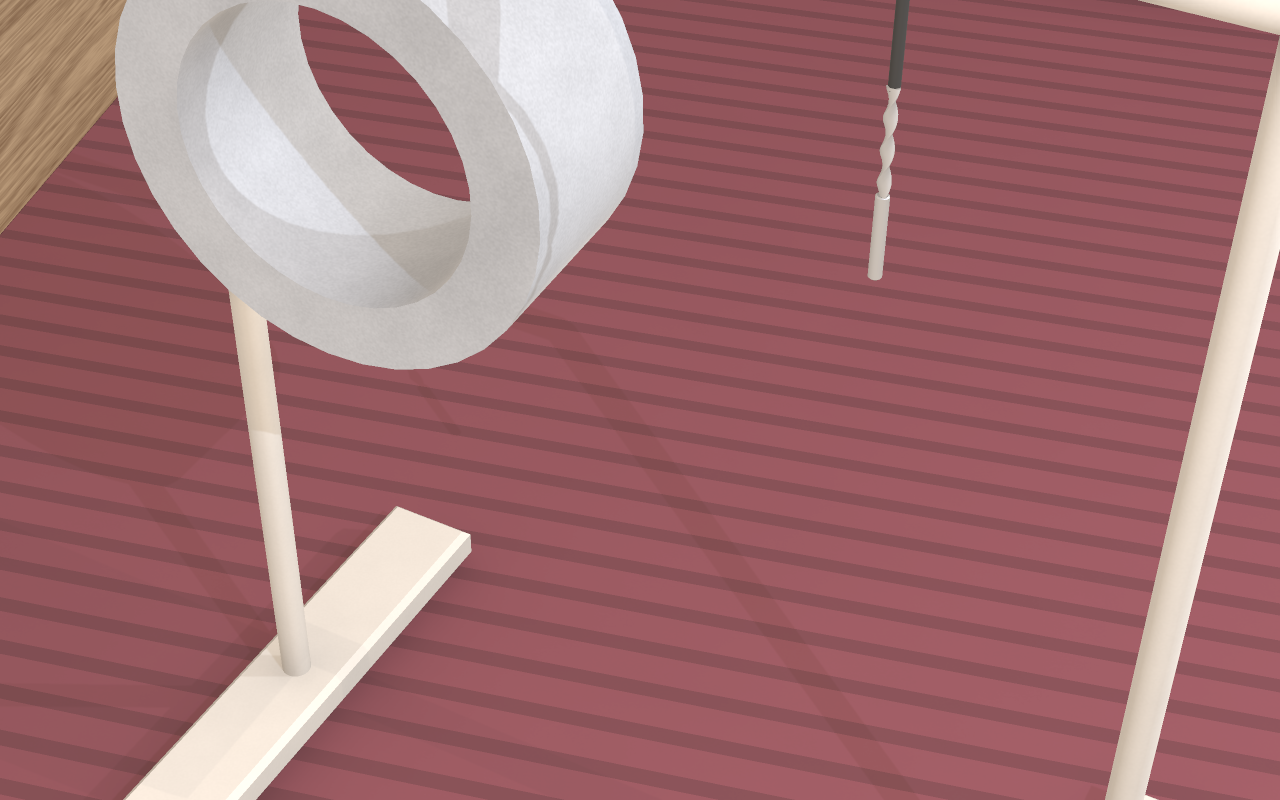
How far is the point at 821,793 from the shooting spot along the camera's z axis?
25.58 inches

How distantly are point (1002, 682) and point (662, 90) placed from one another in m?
0.381

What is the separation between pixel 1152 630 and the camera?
1.580 feet

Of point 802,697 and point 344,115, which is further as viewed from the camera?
point 344,115

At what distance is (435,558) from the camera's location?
707mm

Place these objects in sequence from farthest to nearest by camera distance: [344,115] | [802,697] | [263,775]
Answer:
[344,115], [802,697], [263,775]

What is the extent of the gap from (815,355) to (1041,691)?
185mm

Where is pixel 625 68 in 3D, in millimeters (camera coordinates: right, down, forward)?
(-3, -73, 462)

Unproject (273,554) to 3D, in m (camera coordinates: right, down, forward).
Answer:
(-0.110, 0.046, 0.632)

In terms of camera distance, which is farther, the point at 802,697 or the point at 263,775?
the point at 802,697

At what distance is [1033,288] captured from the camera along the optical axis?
85.3 cm

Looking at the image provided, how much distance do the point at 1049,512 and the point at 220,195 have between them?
36.7 centimetres

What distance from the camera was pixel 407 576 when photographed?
70.1 cm

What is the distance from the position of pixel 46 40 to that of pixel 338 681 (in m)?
1.909

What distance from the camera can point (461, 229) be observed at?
1.650 feet

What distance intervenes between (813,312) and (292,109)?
1.200 feet

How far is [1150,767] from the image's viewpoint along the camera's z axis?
0.511 m

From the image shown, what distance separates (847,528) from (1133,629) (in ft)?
0.341

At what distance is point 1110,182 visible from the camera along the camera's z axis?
91.3cm

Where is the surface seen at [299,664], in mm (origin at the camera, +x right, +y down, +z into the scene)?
(-107, 83, 663)

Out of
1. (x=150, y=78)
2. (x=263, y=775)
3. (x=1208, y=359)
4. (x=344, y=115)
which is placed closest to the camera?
(x=1208, y=359)

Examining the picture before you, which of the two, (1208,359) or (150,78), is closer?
(1208,359)

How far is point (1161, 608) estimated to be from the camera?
47.6 centimetres
